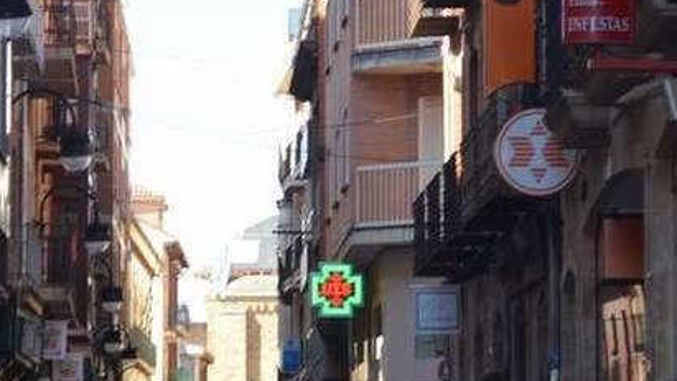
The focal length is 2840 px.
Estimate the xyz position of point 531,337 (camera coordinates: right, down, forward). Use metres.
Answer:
(2.23, 1.70, 32.99)

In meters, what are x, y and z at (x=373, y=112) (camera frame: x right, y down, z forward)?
(0.61, -1.37, 50.60)

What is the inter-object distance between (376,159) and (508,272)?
51.6ft

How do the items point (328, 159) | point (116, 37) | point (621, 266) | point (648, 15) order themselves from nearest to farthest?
point (648, 15)
point (621, 266)
point (328, 159)
point (116, 37)

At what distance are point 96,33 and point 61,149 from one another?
18.1 m

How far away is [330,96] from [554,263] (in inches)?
1090

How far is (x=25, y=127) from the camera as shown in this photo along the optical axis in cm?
4712

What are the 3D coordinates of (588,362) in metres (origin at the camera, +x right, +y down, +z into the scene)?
(2.45, 1.68, 27.87)

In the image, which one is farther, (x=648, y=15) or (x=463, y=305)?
(x=463, y=305)

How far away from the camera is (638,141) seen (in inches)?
932

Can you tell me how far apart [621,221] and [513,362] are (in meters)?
8.20

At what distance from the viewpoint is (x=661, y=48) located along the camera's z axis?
67.6 ft

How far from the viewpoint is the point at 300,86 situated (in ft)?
228

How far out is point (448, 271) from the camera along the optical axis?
4012 centimetres

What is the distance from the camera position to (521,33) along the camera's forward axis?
30763 mm

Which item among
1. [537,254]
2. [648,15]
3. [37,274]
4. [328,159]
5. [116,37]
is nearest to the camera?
[648,15]

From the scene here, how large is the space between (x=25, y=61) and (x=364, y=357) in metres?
14.4

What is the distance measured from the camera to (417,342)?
1943 inches

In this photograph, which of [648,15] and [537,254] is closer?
[648,15]

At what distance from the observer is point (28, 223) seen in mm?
47608

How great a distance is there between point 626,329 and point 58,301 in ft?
95.2

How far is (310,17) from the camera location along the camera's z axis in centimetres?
6709
